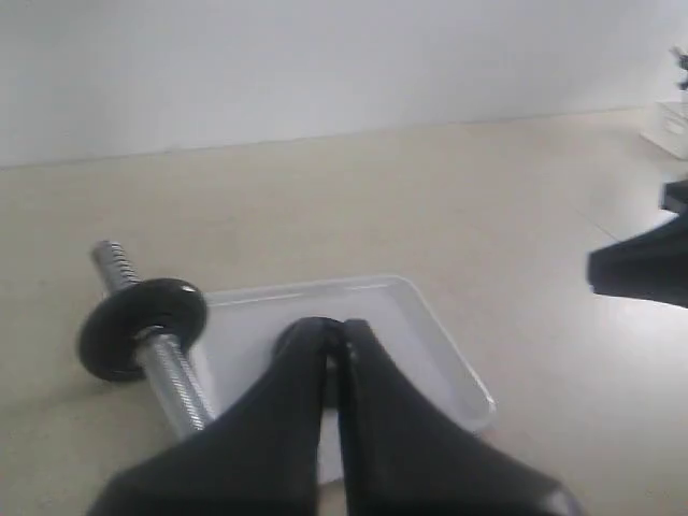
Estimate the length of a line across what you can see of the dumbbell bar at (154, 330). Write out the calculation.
Real span: about 9.4 cm
Edges: (119, 381), (188, 284)
Apparent span = sqrt((188 - 119)^2 + (381 - 284)^2) = 119 px
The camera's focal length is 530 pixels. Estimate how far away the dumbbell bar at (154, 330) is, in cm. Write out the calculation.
Depth = focal length * real span / apparent span = 530 * 9.4 / 119 = 41.9 cm
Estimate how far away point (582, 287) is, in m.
0.687
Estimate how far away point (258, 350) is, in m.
0.476
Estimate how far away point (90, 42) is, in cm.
54.1
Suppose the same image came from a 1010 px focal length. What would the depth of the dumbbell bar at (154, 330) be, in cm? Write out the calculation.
Depth = focal length * real span / apparent span = 1010 * 9.4 / 119 = 79.8 cm
